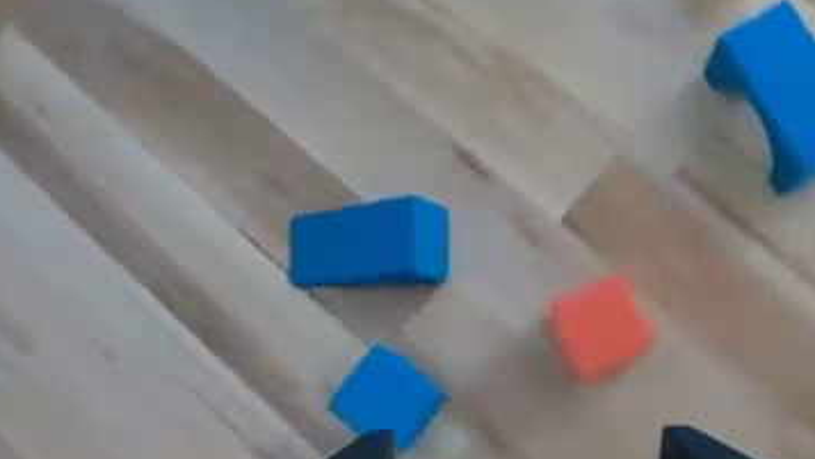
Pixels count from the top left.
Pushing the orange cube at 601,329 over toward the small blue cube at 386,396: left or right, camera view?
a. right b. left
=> b
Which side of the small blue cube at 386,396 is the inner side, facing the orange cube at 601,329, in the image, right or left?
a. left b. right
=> b
